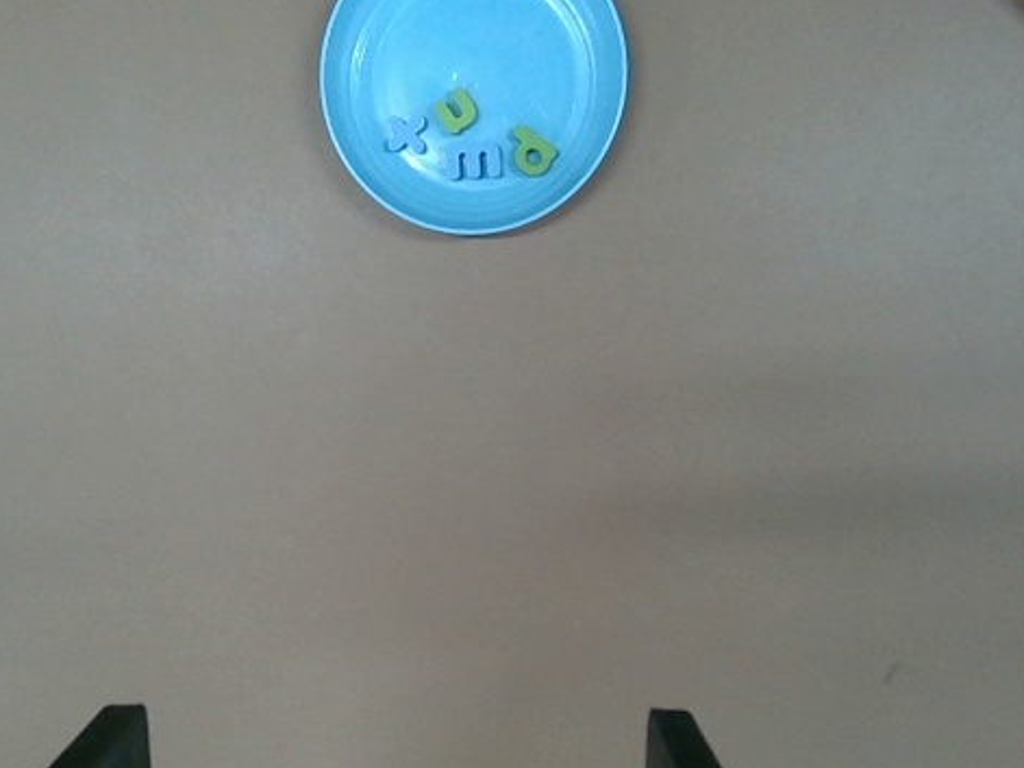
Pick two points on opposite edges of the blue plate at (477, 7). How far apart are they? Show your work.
Real size ~ 20.1 cm
Edges: (320, 73), (629, 73)
Size in the image = 629 - 320 = 309 px
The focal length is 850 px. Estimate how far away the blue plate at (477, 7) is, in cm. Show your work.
Depth = focal length * real size / size in the image = 850 * 20.1 / 309 = 55.3 cm
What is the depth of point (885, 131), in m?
0.562
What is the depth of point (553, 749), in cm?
65.1
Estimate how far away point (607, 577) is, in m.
0.625
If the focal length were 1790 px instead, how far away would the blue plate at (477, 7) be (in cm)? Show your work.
Depth = focal length * real size / size in the image = 1790 * 20.1 / 309 = 116.4 cm
